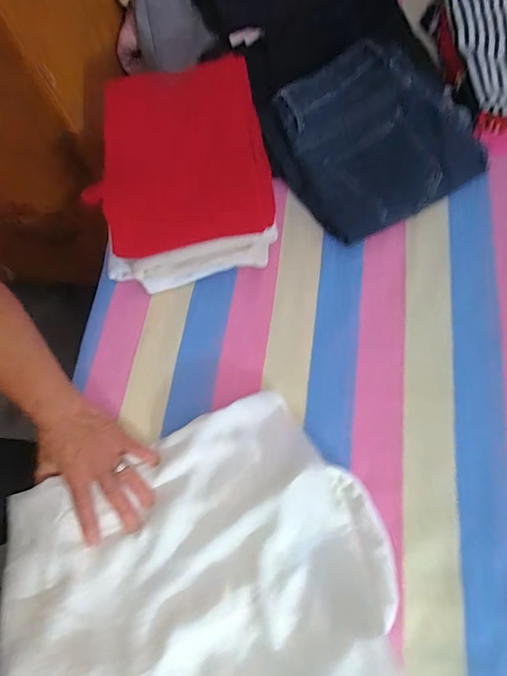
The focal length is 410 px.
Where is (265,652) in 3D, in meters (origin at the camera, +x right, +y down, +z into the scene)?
(0.011, 0.293, 0.387)

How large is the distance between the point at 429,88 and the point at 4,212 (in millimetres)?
775

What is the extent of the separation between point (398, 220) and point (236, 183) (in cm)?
21.5

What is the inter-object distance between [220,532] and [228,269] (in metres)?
0.308

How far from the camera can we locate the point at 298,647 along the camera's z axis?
0.383 metres

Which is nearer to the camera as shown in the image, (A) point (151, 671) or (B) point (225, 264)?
(A) point (151, 671)

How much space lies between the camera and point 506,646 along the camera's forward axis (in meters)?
0.376

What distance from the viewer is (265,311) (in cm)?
52.7

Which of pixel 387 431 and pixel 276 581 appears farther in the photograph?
pixel 387 431

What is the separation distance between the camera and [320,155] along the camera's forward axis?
544mm

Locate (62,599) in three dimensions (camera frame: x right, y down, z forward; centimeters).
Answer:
(-19.1, 26.1, 41.6)

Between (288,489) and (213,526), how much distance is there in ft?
0.291

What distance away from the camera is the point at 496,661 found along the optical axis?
374 millimetres

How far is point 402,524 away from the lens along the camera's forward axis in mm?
429

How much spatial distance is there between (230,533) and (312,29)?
731mm

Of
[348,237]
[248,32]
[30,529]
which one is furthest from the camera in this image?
[248,32]

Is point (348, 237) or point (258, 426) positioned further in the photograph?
point (348, 237)

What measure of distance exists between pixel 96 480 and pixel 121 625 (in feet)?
0.459

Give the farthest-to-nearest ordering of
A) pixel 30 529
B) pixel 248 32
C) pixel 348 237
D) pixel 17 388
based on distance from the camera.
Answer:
1. pixel 248 32
2. pixel 348 237
3. pixel 30 529
4. pixel 17 388

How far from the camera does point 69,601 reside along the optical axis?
0.415 metres

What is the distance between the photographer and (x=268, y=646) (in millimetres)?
389

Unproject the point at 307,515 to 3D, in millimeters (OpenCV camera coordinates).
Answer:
(54, 177, 415)

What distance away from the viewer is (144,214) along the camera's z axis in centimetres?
51.9
